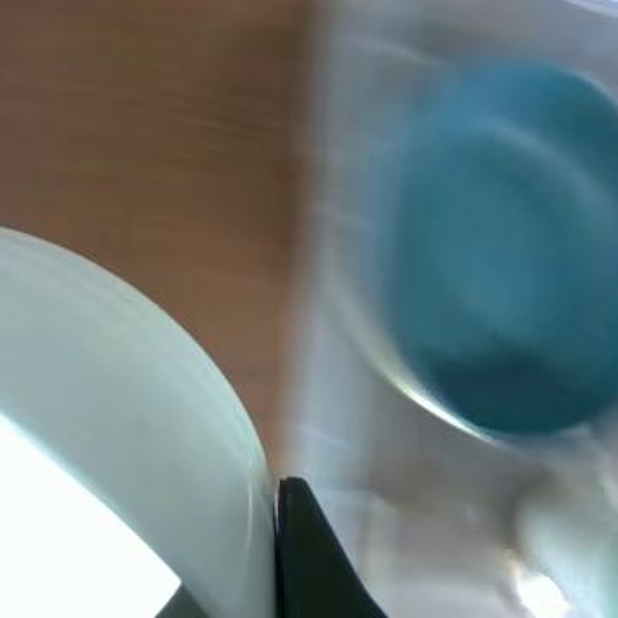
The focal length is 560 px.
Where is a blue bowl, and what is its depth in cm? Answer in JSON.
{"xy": [527, 263], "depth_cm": 33.7}
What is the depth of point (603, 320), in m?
0.314
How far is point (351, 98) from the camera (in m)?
0.351
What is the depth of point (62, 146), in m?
0.317
